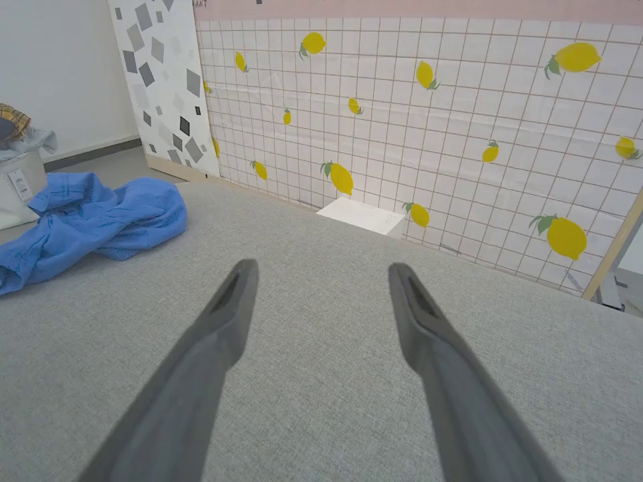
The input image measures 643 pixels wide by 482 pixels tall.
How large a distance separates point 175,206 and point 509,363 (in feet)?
1.272

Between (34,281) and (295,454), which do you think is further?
(34,281)

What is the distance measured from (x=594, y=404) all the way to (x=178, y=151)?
153.7 centimetres

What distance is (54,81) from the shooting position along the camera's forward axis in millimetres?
1505

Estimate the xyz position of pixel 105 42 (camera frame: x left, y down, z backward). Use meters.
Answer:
(1.104, -1.018, -1.617)

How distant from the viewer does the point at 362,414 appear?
224 millimetres

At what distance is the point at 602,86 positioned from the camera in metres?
0.600

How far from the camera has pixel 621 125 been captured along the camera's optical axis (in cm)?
60.6

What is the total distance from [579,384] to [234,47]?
1142mm

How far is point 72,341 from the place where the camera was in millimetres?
276

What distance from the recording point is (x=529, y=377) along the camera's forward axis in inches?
9.87

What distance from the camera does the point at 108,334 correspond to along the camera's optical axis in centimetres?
28.3

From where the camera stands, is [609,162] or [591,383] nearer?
[591,383]

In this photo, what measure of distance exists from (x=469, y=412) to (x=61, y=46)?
6.930 ft

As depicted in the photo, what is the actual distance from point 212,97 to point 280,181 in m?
0.385

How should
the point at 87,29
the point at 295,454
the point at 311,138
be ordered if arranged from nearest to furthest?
the point at 295,454, the point at 311,138, the point at 87,29

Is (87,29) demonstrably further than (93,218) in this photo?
Yes

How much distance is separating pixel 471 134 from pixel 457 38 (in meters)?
0.202

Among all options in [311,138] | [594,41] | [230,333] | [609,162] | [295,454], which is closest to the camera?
[230,333]

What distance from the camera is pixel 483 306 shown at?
12.65 inches

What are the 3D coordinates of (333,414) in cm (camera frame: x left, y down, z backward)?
(-0.8, 11.7, -22.4)

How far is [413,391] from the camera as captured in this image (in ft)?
0.782

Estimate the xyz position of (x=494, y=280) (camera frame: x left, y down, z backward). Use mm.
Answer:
(-187, 43, -363)
